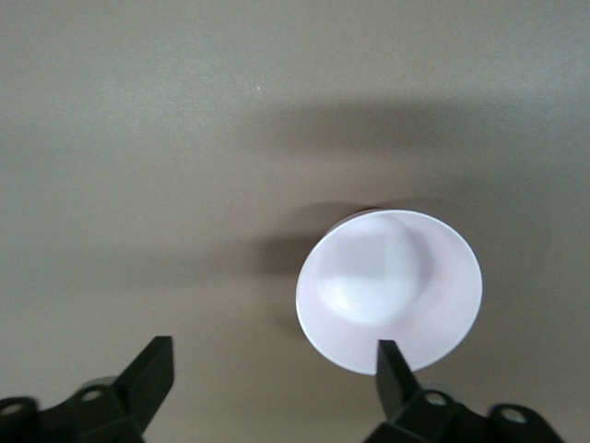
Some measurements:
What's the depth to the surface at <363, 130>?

Around 24.1cm

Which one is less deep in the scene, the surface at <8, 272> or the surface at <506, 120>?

The surface at <506, 120>

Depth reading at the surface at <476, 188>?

Around 25.2cm

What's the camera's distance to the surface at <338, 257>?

Around 26.7cm

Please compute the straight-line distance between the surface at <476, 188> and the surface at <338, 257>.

Around 10.9cm

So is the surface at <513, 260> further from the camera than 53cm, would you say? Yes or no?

No

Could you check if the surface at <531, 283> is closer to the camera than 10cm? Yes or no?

No

